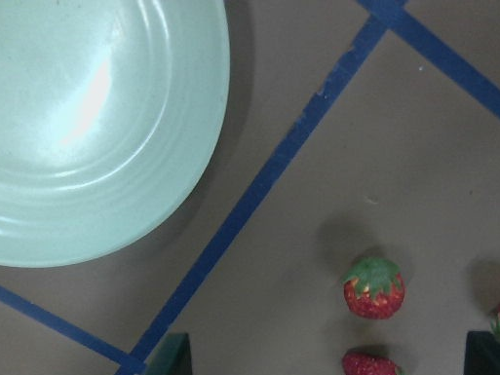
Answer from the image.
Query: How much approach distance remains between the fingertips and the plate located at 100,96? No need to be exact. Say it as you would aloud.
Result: sixty-seven millimetres
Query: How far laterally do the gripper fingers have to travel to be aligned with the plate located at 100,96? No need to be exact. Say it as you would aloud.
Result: left by one hundred one millimetres
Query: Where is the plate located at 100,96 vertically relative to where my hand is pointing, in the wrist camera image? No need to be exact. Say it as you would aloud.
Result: up by eighty-nine millimetres
